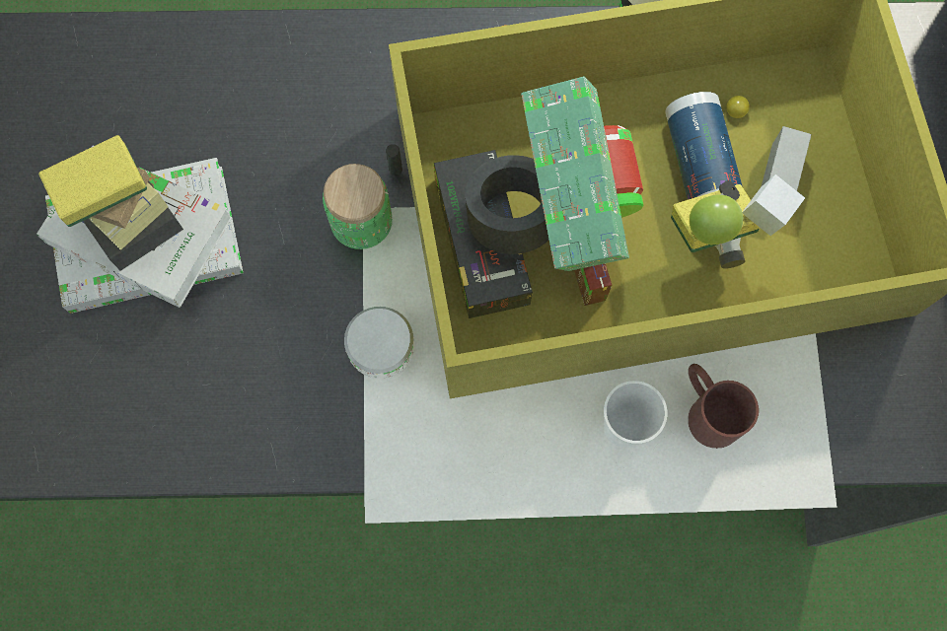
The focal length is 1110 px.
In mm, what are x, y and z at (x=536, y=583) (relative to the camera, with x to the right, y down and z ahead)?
(123, 527, 2189)

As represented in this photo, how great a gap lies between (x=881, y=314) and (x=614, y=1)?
1.40 meters

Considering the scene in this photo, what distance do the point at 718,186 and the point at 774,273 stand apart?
0.14m

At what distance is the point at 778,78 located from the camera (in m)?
1.50

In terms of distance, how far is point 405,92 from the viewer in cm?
130.3

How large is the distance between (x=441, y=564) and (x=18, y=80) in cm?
120.3

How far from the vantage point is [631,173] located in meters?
1.30

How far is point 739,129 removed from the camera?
4.838 ft

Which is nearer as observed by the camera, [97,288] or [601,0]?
[97,288]

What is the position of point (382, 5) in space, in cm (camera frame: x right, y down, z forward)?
(-20.8, -70.8, 254.0)

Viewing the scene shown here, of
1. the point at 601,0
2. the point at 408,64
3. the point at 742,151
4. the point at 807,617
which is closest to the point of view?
the point at 408,64

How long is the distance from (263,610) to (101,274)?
39.61 inches

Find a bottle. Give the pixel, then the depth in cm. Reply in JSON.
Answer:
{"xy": [704, 154], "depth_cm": 139.0}

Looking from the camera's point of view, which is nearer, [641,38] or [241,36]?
[641,38]

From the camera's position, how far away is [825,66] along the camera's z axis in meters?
1.50

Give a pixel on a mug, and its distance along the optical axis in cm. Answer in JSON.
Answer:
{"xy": [720, 410], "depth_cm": 136.9}

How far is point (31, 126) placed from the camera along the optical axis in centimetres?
147.5

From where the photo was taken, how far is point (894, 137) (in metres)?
1.36

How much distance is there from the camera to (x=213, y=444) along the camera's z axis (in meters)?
1.36
